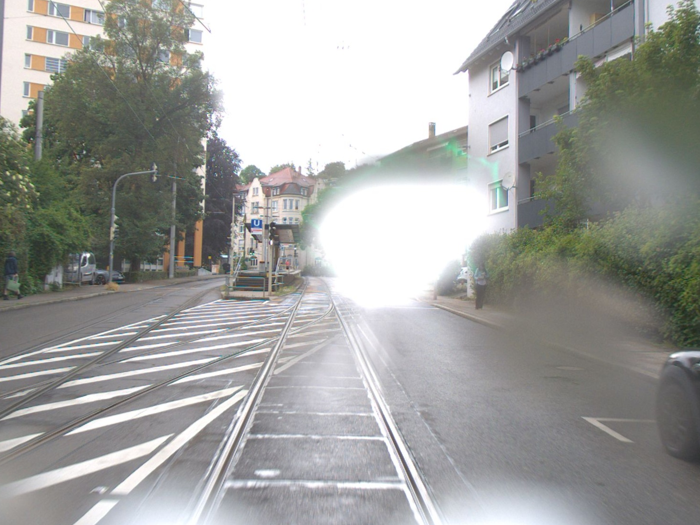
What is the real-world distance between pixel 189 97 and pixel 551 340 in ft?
133

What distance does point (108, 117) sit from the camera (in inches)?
2072

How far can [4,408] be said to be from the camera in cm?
781

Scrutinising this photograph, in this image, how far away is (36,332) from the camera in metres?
16.6

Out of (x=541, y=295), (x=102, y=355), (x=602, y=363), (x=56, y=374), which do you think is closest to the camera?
(x=56, y=374)

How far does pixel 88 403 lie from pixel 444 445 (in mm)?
3855

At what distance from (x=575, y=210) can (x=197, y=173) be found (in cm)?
4408

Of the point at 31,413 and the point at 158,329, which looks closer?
the point at 31,413

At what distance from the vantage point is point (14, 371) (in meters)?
10.4

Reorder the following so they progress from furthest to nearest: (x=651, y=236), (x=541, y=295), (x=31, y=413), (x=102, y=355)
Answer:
(x=541, y=295)
(x=651, y=236)
(x=102, y=355)
(x=31, y=413)

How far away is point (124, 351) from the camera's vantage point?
42.4 feet

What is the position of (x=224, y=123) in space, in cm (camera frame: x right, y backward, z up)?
(-905, -5493, 952)

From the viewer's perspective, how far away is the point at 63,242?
1275 inches

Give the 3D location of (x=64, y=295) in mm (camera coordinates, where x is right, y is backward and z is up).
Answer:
(-11896, -31576, -1309)

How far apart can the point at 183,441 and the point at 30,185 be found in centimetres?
2724

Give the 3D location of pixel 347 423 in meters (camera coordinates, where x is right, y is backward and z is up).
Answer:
(-0.03, -7.45, -1.49)

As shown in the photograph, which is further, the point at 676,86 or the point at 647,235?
the point at 676,86

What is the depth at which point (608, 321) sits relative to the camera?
1856 cm

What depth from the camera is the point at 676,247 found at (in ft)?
49.1

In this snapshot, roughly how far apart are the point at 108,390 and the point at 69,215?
28.6 metres

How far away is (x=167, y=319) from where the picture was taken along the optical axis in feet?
68.5

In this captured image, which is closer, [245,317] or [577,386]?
[577,386]

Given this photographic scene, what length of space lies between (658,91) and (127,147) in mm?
39587
